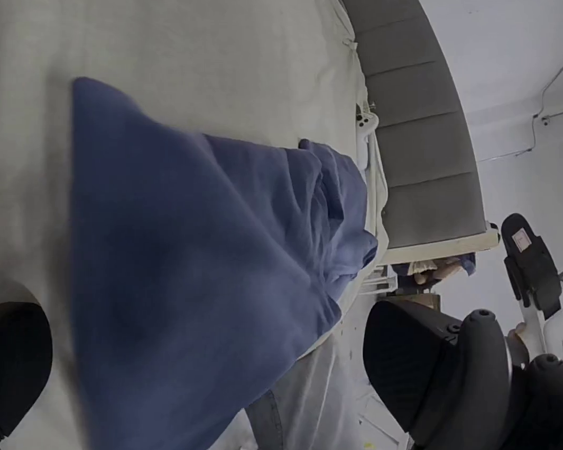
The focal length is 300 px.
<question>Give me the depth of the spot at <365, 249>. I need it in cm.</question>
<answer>The camera is 40.0 cm from the spot at <365, 249>.</answer>
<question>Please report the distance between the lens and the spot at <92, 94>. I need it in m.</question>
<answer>Roughly 0.090 m from the viewpoint.</answer>
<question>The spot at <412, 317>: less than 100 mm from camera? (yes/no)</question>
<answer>Yes</answer>
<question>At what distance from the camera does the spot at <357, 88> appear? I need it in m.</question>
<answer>Maybe 0.720 m.</answer>
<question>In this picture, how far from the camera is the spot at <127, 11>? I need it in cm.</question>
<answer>The spot at <127, 11> sits about 10.4 cm away.</answer>
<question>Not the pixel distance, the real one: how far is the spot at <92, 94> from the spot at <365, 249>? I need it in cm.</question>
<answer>It's about 37.0 cm.</answer>
